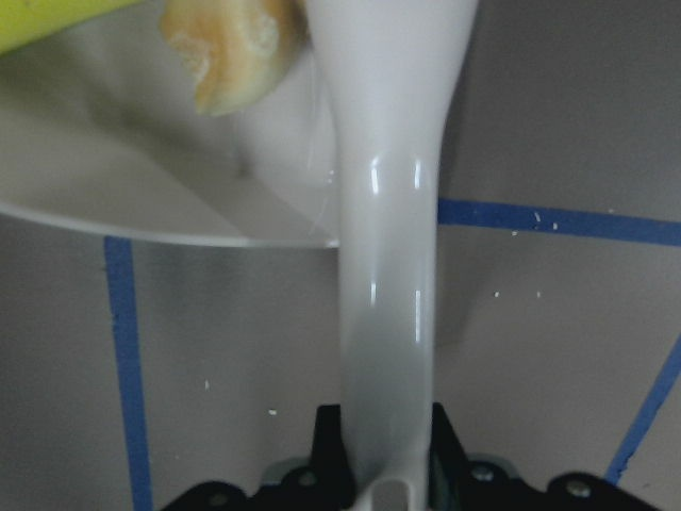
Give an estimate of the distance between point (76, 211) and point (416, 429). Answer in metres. 0.116
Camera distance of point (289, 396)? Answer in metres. 0.221
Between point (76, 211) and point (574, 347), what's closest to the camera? point (76, 211)
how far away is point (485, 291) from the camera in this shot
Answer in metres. 0.200
